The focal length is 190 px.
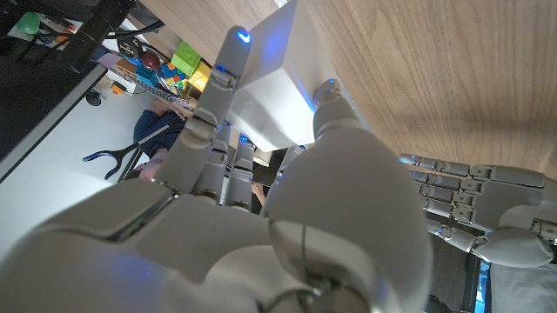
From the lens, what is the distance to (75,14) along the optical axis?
0.388 meters

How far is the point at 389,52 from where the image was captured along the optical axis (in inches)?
10.33

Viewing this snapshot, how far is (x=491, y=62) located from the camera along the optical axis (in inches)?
8.82

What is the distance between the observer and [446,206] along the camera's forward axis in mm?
299

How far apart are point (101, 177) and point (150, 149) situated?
860 millimetres

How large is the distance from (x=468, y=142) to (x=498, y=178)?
0.104 m

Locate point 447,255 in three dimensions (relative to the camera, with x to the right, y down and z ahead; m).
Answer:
(1.275, 0.640, 1.420)

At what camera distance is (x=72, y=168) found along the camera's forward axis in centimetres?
159.0

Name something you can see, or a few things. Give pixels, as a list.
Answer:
- cube [274,104]

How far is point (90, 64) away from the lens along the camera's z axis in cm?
54.2

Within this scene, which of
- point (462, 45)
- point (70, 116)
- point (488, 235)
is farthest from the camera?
point (70, 116)

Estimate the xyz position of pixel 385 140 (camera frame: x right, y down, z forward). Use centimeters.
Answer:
(25.9, -4.5, 44.9)

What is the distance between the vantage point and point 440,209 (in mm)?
303

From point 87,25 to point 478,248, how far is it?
72.5 centimetres

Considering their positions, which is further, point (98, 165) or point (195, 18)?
point (98, 165)

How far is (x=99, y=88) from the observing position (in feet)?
5.160

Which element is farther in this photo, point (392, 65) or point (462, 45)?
point (392, 65)

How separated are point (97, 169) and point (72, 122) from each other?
1.277 ft
